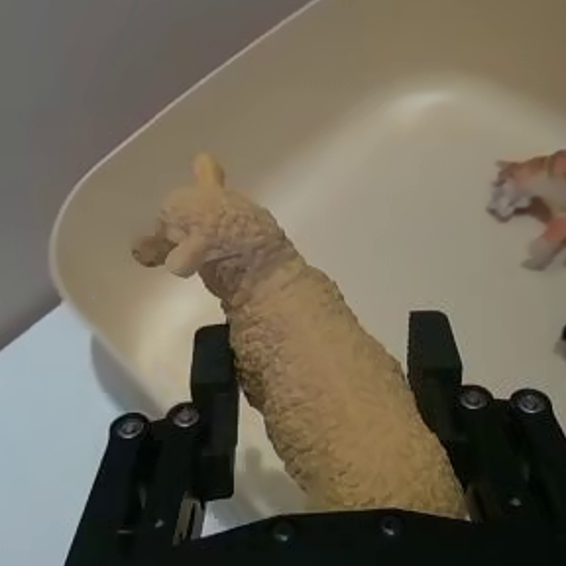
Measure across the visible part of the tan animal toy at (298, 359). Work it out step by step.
Real size ≈ 2.9 cm
Edges: (246, 397), (357, 318)
Size in the image = sqrt((357 - 246)^2 + (397 - 318)^2) = 136 px
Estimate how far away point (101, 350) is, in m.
0.34
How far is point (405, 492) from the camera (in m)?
0.14
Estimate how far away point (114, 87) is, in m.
0.33
